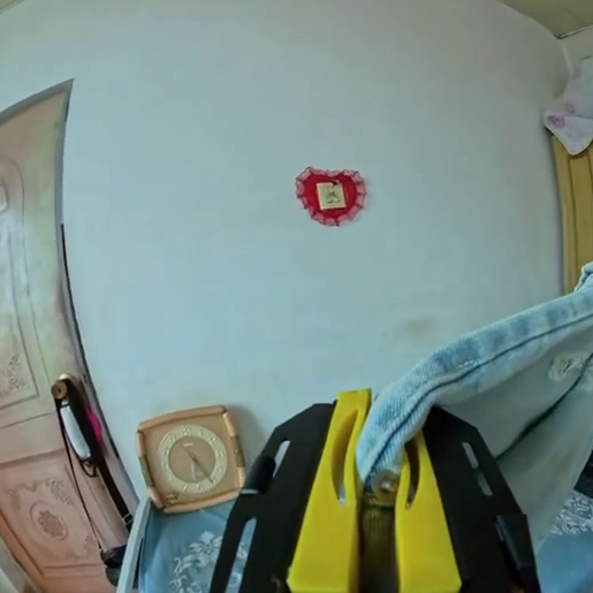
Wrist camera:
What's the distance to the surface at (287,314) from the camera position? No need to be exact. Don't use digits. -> One hundred forty-five centimetres.
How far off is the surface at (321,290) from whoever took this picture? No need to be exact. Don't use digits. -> One hundred forty-eight centimetres.
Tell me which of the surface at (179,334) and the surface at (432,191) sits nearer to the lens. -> The surface at (179,334).
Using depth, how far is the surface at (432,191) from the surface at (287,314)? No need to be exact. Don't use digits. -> Ninety-nine centimetres.
